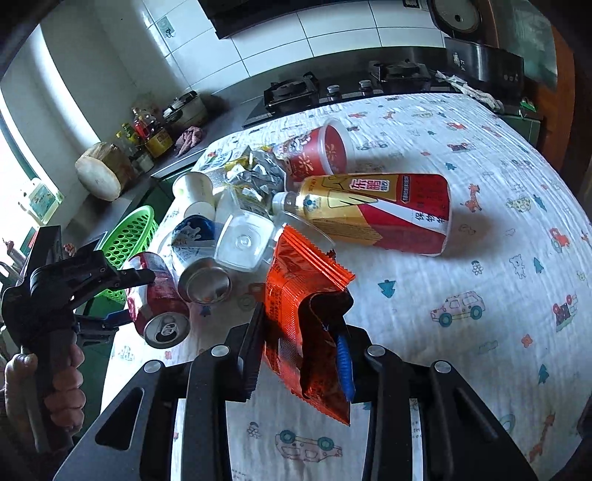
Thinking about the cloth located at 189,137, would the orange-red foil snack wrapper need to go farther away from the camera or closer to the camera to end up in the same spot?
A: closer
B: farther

B

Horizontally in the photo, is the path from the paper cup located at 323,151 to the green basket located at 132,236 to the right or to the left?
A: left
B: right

A

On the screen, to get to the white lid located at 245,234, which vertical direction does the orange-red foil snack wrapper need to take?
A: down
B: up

B

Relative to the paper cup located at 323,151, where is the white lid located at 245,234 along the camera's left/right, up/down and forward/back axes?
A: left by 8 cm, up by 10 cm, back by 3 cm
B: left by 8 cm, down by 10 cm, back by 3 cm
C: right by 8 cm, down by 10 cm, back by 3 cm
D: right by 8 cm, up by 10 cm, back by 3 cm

B

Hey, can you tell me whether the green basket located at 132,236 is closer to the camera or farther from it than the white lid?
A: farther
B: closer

A

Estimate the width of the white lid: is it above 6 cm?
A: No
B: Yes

A

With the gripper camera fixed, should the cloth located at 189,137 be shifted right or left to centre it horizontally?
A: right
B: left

A

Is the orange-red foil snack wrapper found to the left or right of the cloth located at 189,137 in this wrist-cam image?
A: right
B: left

A

